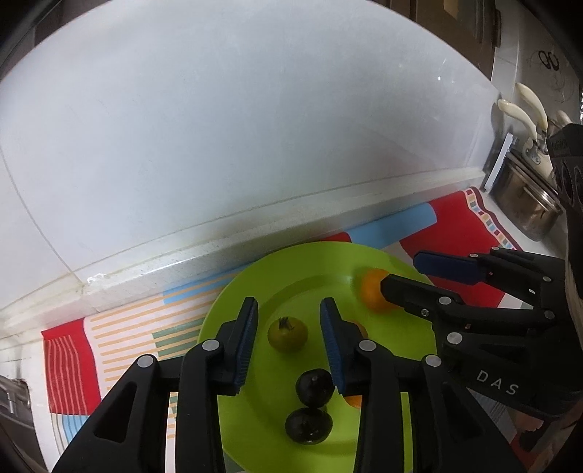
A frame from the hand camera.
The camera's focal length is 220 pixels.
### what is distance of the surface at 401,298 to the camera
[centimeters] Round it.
Roughly 12 centimeters.

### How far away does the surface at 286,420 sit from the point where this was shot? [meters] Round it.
That's 0.11 meters.

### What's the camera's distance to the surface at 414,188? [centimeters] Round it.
Roughly 25 centimeters from the viewpoint.

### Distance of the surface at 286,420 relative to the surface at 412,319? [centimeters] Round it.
~13 centimeters

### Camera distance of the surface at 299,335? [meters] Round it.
The depth is 0.15 meters.

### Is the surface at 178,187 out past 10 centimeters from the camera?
yes

